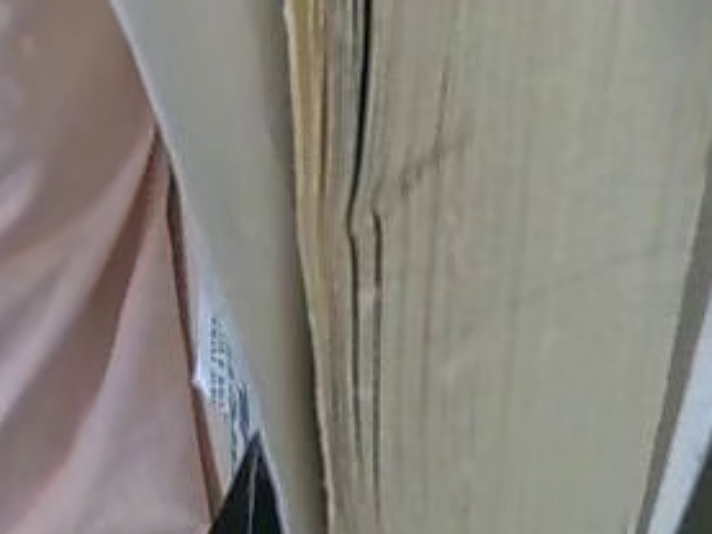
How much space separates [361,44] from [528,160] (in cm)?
1.2

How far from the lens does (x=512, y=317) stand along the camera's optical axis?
0.204 feet

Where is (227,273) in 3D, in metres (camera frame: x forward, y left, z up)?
(0.065, 0.008, 0.000)

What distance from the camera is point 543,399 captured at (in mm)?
63

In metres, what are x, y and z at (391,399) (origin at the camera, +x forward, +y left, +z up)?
(0.062, -0.002, -0.008)

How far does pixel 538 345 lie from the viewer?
2.46 inches

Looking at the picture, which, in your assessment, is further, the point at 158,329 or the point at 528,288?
the point at 158,329

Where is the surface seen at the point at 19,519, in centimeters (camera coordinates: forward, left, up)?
(29.8, 9.8, -7.4)

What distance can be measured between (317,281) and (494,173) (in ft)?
0.040

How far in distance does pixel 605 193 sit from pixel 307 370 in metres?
0.021

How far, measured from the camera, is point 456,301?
62 mm

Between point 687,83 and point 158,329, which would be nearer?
point 687,83

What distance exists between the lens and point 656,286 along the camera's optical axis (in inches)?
2.48

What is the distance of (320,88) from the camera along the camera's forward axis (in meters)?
0.061

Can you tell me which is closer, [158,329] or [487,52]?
[487,52]

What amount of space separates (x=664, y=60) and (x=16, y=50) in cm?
25.1

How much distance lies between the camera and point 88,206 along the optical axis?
30.3 cm

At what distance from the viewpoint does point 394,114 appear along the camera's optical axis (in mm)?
61

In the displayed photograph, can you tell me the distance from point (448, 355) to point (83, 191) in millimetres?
256

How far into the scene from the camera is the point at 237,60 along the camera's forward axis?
66 mm
